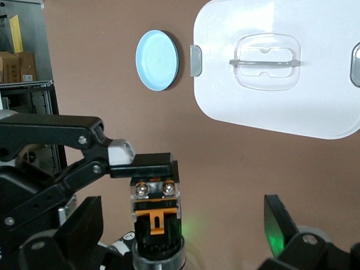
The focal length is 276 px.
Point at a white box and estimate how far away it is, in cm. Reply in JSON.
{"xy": [286, 63], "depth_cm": 45.6}
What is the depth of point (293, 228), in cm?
11.5
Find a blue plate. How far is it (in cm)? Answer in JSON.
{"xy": [157, 60], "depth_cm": 84.1}
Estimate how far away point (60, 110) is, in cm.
133.2
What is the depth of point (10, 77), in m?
2.72
